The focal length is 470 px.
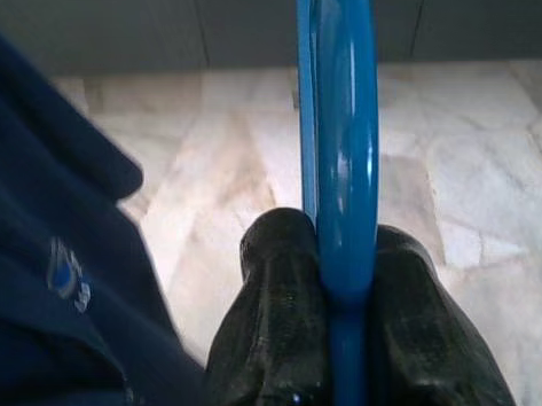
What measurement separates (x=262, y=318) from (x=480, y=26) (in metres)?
0.904

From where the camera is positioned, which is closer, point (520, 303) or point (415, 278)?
point (415, 278)

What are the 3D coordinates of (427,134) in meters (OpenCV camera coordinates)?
(0.365, -0.158, 1.071)

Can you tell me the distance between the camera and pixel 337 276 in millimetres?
70

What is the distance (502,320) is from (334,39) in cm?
88.8

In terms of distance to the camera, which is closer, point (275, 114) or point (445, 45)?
point (445, 45)

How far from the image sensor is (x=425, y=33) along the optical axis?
0.825 meters

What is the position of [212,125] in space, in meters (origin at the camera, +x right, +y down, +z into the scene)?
(-0.141, -0.188, 1.143)

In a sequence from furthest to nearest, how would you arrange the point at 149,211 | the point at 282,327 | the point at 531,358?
the point at 149,211 > the point at 531,358 > the point at 282,327

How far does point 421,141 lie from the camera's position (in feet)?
3.483

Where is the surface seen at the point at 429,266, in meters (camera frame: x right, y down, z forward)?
(0.026, 0.010, 0.075)

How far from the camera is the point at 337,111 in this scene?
0.234 ft

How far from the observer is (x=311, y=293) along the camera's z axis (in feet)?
0.224

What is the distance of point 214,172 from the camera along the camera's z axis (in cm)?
105.9

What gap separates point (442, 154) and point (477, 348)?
1.047 meters

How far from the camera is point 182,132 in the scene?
113.5 cm

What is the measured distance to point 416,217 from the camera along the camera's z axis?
0.953 m

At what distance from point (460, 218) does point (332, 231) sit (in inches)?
37.50

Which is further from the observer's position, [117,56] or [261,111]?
[261,111]

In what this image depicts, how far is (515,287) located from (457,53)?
0.452 m

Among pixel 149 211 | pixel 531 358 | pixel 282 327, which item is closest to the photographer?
pixel 282 327

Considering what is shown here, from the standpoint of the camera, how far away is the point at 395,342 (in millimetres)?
61

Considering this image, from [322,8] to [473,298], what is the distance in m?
0.883
